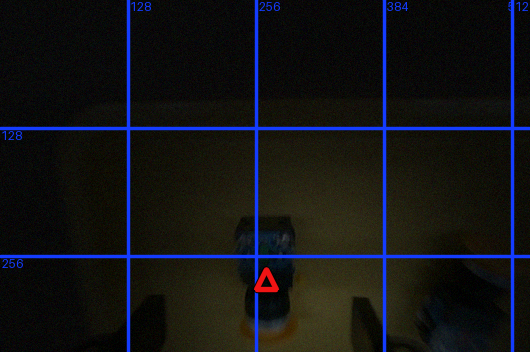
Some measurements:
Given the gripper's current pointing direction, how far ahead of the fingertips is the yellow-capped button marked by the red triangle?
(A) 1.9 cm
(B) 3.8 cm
B
